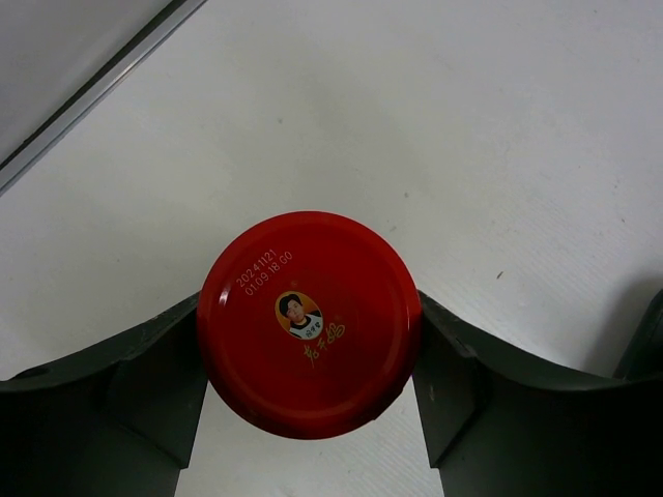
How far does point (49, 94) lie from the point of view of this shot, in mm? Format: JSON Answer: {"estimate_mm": 289}
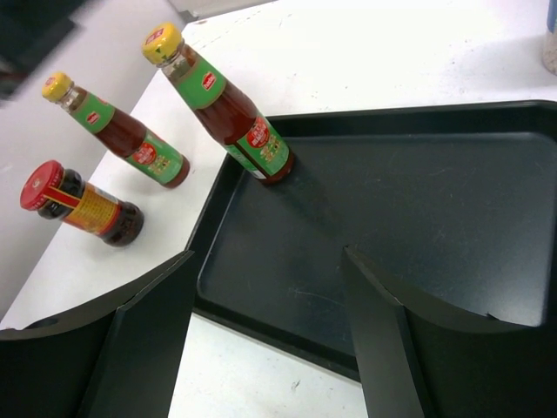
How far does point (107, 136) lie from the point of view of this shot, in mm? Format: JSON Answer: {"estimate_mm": 402}
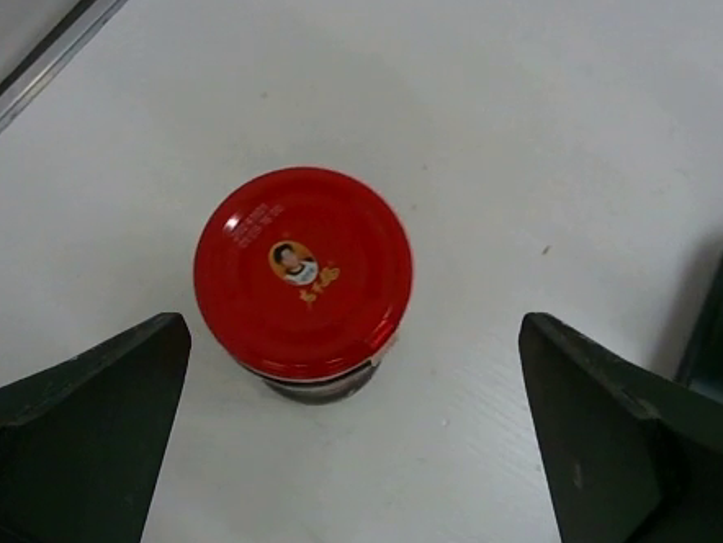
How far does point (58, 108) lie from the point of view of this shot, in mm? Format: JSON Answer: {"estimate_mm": 350}
